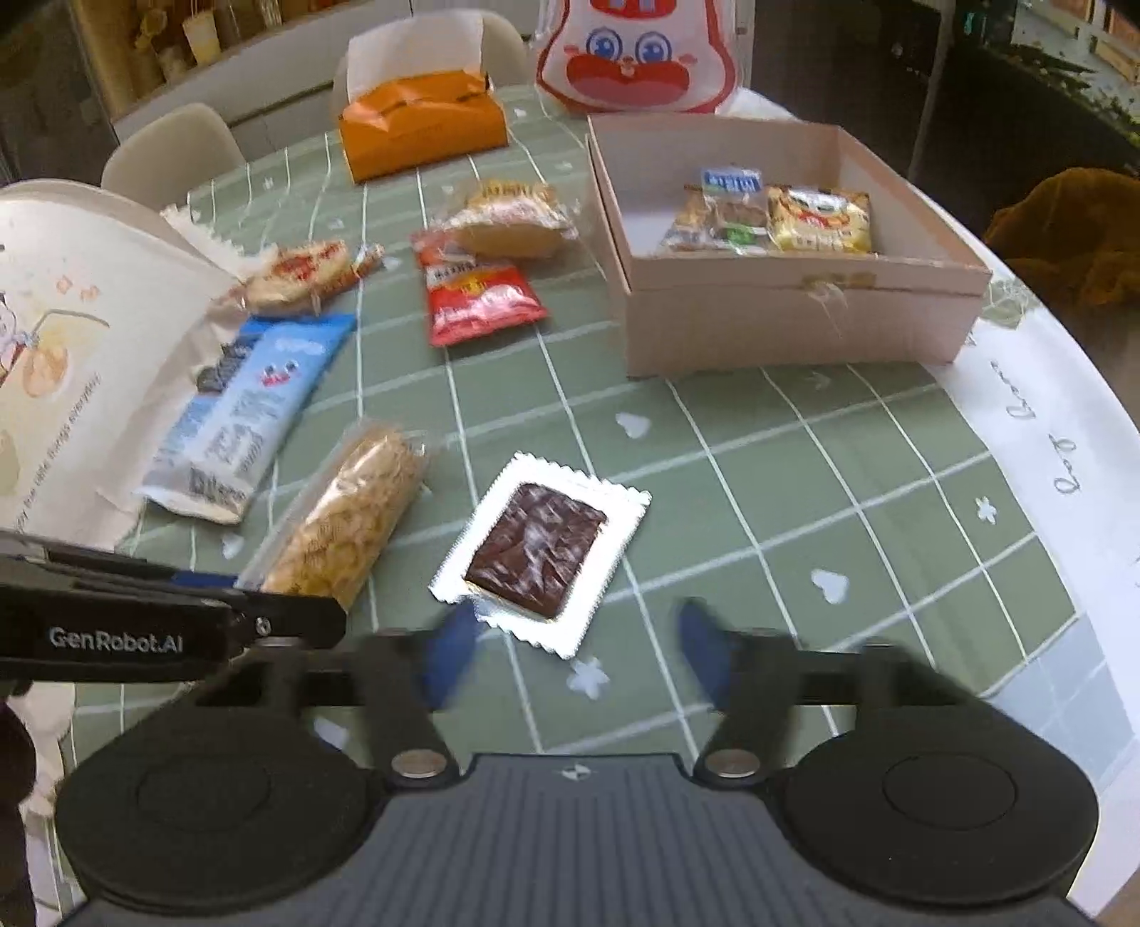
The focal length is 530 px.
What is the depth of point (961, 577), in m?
0.180
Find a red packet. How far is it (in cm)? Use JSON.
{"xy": [472, 297], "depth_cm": 28.1}
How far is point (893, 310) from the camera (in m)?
0.217
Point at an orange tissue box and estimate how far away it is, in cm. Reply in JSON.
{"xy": [405, 123], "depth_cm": 38.5}
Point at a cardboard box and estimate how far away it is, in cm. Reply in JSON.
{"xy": [908, 301], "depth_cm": 21.2}
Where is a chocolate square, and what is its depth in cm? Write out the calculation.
Location: (528, 561)
Endpoints: (493, 525), (579, 569)
Size in pixels = √((579 − 493)² + (569 − 525)²) = 97 px
True size ≈ 3.8 cm
Distance from the camera = focal length × true size ÷ size in pixels = 530 × 3.8 ÷ 97 = 20.8 cm
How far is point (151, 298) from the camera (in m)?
0.259
